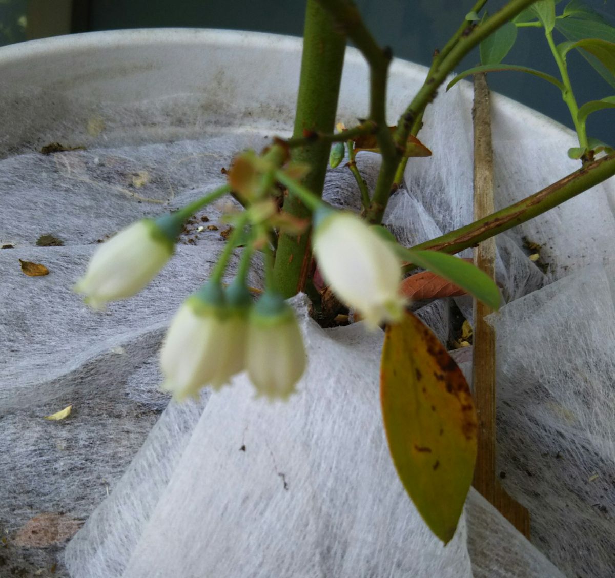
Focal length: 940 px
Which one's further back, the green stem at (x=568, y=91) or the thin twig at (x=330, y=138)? green stem
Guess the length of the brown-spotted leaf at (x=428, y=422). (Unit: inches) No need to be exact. 2
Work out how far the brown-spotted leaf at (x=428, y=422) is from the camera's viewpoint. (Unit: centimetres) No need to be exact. 19
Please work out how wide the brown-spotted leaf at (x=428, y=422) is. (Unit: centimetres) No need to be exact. 2
